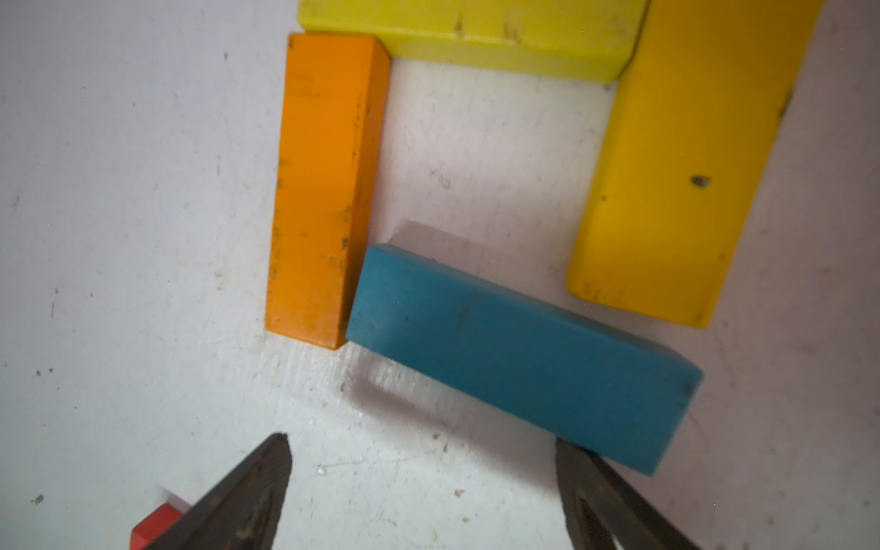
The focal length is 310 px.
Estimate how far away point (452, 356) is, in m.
0.091
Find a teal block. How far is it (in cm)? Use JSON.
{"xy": [606, 388], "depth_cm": 8.0}
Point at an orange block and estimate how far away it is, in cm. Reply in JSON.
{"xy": [337, 67], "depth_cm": 8.9}
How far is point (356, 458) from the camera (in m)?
0.121
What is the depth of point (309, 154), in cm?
9.5
